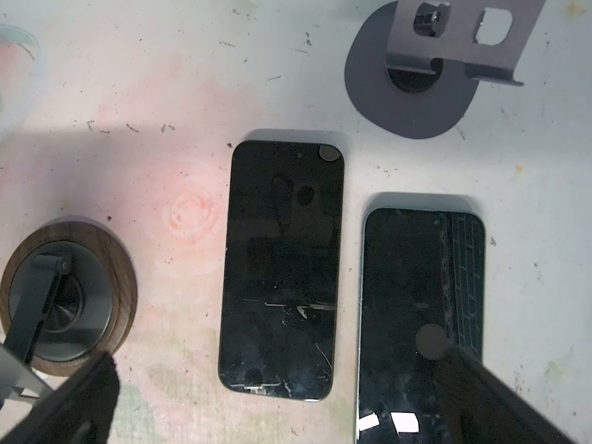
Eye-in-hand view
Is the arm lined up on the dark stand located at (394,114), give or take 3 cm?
no

